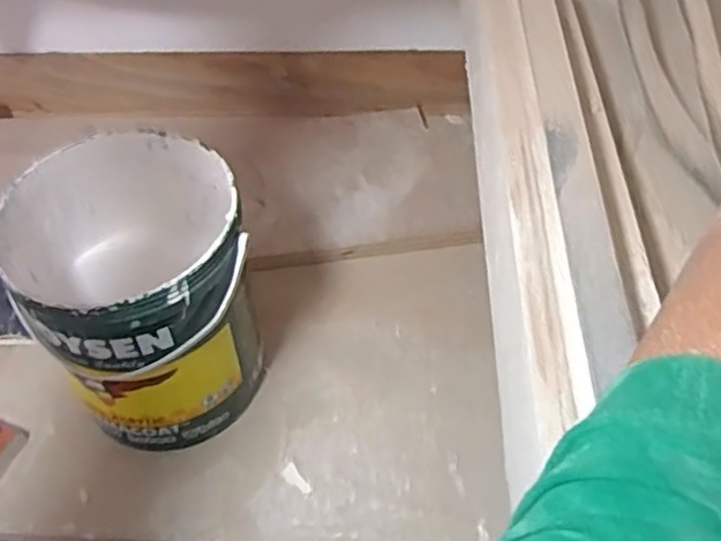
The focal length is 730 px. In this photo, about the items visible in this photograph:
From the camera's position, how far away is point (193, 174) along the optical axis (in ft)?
1.816

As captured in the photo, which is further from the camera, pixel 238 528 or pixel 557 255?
pixel 238 528

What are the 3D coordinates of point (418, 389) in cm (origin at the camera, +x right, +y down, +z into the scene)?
(4.8, 9.9, 62.0)

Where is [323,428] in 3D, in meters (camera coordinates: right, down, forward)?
(-0.031, 0.130, 0.601)

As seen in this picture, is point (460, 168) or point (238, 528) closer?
point (238, 528)

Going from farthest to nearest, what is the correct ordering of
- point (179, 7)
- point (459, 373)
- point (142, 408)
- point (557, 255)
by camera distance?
point (179, 7), point (459, 373), point (142, 408), point (557, 255)

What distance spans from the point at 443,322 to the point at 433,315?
1.2 centimetres

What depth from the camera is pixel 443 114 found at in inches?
32.94

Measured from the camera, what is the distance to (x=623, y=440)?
0.670 feet

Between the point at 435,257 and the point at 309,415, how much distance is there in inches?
7.93

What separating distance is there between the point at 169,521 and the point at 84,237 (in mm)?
236

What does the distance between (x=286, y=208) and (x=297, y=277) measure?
0.234 feet

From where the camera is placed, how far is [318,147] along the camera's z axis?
789mm

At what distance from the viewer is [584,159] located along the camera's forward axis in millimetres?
444

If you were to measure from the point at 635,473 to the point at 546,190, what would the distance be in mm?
257

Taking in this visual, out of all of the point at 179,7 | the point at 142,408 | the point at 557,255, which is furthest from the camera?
the point at 179,7

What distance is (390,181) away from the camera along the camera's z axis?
76.0cm

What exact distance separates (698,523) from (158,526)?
44.9cm

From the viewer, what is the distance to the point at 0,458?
561 millimetres

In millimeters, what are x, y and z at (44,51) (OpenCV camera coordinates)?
(-342, -237, 768)

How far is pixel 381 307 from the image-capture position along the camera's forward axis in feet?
2.226

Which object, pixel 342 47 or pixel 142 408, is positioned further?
pixel 342 47

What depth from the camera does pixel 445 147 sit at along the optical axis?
0.783 metres
